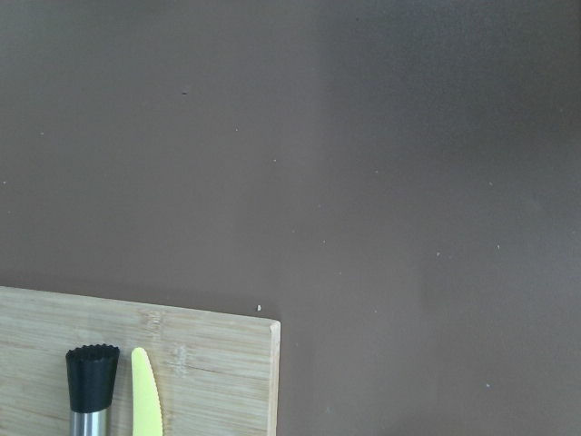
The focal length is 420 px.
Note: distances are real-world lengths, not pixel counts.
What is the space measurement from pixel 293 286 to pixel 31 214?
0.738ft

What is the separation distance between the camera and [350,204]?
26.4 centimetres

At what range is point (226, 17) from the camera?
0.960 ft

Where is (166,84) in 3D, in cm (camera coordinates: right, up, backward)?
(-9.1, 9.6, -30.5)

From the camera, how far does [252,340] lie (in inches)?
10.32

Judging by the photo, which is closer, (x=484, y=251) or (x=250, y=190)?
(x=484, y=251)

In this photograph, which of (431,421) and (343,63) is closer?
(431,421)

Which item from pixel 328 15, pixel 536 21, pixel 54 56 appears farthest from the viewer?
pixel 54 56

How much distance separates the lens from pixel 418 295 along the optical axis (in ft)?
0.82

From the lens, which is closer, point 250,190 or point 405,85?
point 405,85

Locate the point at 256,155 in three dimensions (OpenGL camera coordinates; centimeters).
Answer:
(-2.4, 4.1, -28.3)

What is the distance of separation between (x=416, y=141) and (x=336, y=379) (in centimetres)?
15.5

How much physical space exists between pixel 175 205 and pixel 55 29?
18.1 centimetres

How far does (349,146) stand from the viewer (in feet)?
0.87

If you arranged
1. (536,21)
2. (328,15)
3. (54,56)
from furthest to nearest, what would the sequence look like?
1. (54,56)
2. (328,15)
3. (536,21)

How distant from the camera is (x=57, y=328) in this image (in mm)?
305

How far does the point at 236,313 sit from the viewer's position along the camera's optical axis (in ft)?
0.93

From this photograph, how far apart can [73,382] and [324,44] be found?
0.883 ft

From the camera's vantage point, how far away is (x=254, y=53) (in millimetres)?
286

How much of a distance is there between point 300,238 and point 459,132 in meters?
0.12

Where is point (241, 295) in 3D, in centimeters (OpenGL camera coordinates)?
(-3.3, -5.3, -28.3)

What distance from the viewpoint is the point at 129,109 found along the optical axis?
31.3 centimetres
